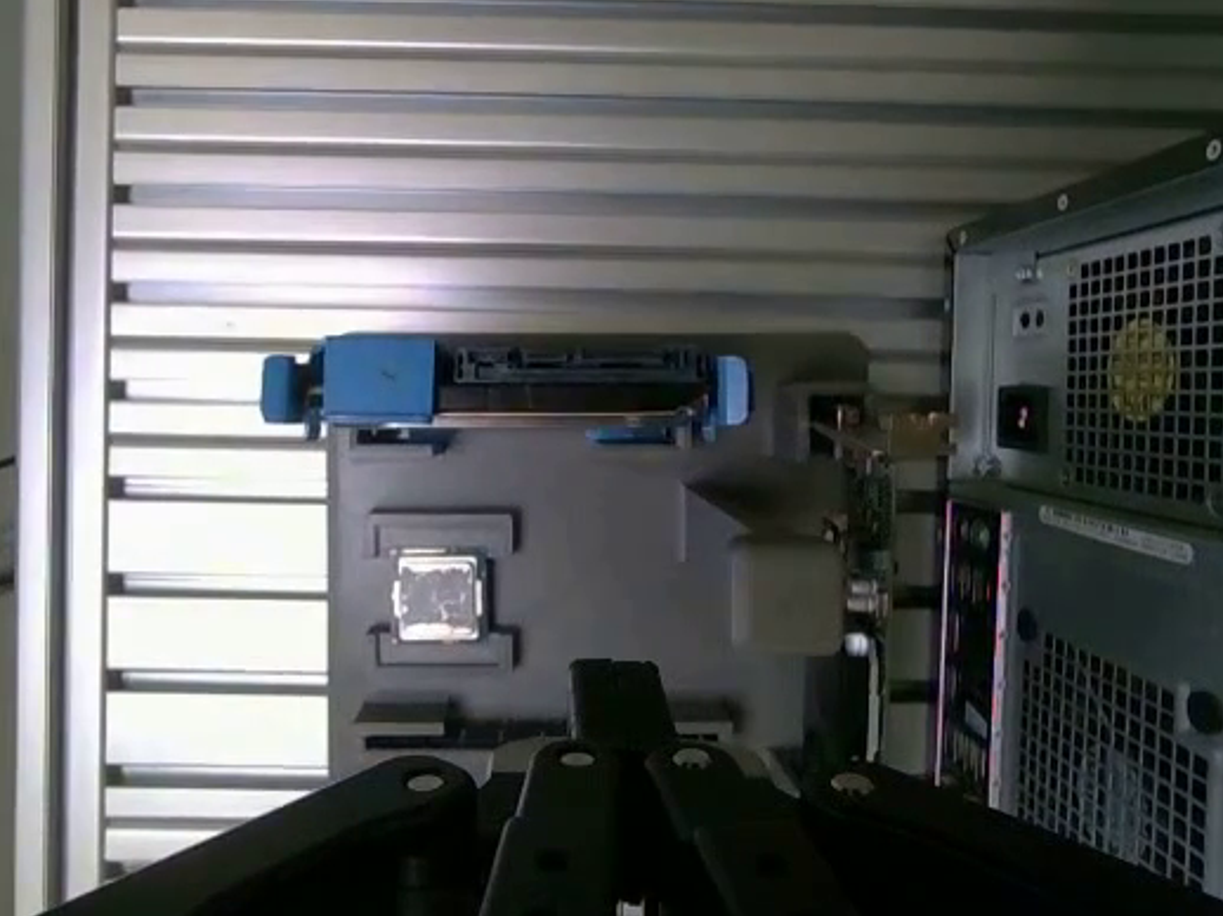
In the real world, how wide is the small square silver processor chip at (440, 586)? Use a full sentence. In reality, the small square silver processor chip at (440, 586) is 3.4 centimeters wide.
